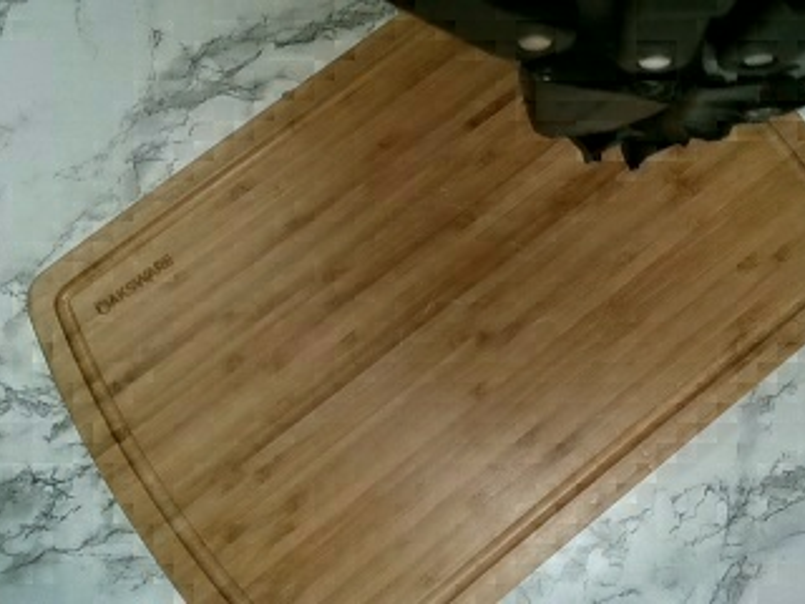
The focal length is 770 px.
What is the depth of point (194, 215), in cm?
44.7
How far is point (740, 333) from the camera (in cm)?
42.1
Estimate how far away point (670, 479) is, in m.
0.41
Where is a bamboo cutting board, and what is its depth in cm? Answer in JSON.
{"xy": [436, 341], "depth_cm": 42.3}
